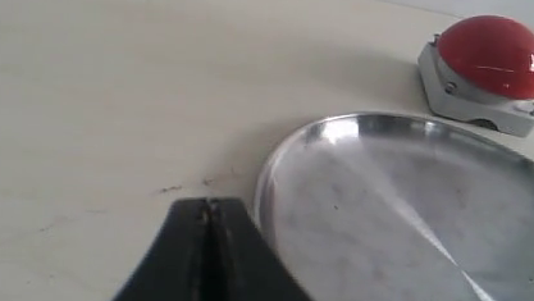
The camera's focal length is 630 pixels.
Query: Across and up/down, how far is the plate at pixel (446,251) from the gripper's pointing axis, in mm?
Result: 146 millimetres right, 164 millimetres down
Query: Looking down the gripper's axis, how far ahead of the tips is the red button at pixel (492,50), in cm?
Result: 37.4 centimetres
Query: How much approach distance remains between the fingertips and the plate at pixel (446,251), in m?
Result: 0.224 metres
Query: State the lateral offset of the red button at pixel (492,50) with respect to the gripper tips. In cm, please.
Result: 22.5 centimetres right
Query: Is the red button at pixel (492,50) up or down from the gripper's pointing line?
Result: down
